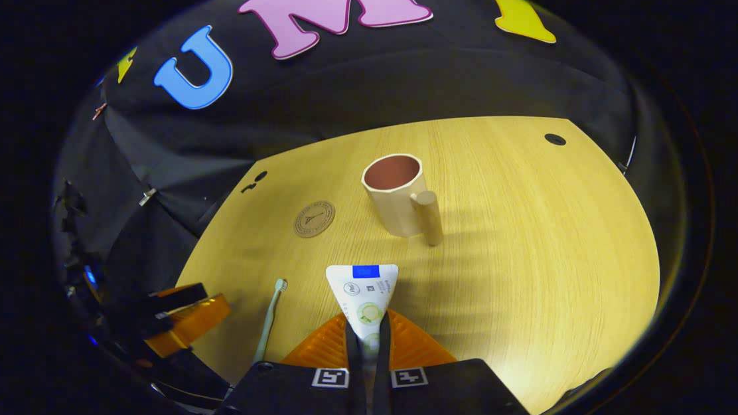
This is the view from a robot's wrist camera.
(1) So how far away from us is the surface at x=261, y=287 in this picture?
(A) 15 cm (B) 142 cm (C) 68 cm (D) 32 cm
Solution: D
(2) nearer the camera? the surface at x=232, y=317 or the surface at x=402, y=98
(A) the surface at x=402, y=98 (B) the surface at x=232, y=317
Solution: B
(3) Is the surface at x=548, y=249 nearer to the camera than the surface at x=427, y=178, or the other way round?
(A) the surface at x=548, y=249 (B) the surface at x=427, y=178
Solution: A
